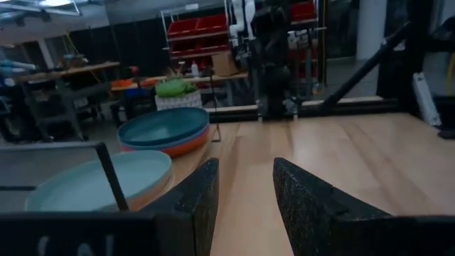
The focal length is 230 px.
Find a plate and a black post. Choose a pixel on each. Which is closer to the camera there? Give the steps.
Plate: pixel (163, 126), depth ≈ 54.8 cm
Black post: pixel (330, 102), depth ≈ 68.3 cm
Compare the depths: 54.8 < 68.3
Answer: plate
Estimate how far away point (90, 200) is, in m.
0.319
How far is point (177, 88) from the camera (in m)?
0.628
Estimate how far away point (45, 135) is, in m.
3.290
